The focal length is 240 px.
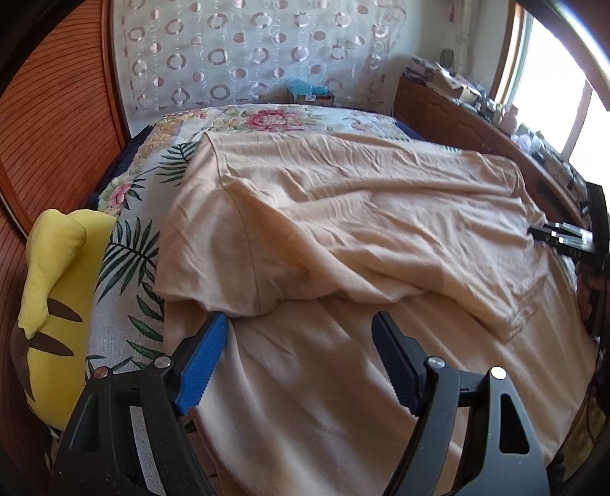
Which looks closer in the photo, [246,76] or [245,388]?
[245,388]

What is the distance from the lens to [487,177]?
0.868ft

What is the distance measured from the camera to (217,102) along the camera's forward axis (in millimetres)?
1497

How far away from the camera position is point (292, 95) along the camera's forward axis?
1480mm

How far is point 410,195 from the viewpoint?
0.208 metres

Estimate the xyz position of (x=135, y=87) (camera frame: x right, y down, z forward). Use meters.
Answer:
(-1.271, -1.336, 1.164)

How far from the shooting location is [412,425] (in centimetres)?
9.5

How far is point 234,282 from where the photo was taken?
0.129 metres

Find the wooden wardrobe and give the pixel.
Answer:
[50, 115]

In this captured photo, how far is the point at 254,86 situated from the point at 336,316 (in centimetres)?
194.1

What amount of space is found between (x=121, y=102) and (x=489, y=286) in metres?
1.302

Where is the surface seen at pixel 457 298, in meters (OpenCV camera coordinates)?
(0.116, 0.030, 0.142)

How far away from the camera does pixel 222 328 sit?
0.365 ft

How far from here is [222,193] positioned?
0.159 m

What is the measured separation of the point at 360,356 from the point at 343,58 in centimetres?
210.4

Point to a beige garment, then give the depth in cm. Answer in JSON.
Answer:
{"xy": [343, 229], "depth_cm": 16.7}

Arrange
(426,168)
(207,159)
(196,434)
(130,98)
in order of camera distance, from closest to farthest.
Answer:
(196,434) < (207,159) < (426,168) < (130,98)

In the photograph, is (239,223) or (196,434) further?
(239,223)

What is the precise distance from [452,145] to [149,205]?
1.851m

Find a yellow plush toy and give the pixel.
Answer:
(50, 290)
